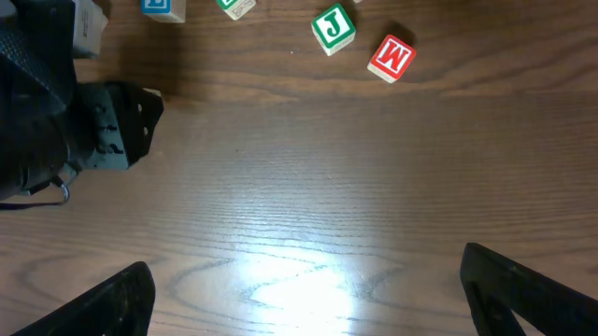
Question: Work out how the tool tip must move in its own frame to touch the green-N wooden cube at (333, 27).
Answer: You'd move 3.2 centimetres to the right, 7.2 centimetres up and 22.6 centimetres forward.

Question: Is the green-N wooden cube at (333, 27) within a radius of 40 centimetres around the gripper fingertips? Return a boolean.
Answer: true

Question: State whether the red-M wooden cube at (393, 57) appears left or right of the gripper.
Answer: Looks like right.

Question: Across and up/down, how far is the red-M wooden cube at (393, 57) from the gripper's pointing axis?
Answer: The alignment correction needed for the red-M wooden cube at (393, 57) in the gripper frame is 8.5 centimetres to the right and 4.8 centimetres up.

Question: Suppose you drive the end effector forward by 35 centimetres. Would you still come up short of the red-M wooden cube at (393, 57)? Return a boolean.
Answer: false

